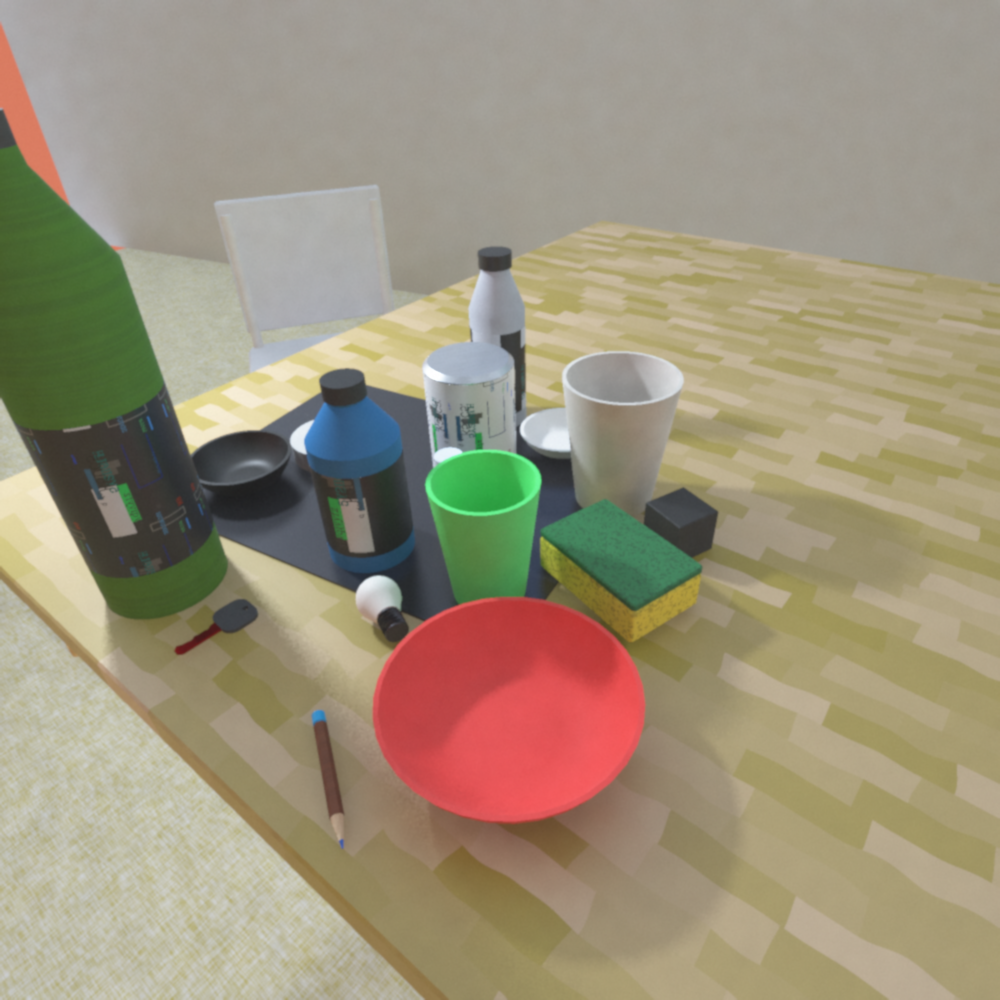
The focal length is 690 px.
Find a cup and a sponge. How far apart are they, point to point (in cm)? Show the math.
Cup: pixel (619, 431), depth ≈ 50.2 cm
Sponge: pixel (620, 568), depth ≈ 46.2 cm
Difference across the image ≈ 9.5 cm
Depth difference = 50.2 - 46.2 = 4.0 cm
Total distance = sqrt(difference across the image^2 + depth difference^2) = sqrt(9.5^2 + 4.0^2) = 10.3 cm
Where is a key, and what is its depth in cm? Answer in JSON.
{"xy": [224, 623], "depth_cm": 48.1}
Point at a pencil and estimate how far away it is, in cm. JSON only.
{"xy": [329, 774], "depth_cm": 38.0}
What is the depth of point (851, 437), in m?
0.654
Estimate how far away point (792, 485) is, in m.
0.595
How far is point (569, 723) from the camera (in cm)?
40.5
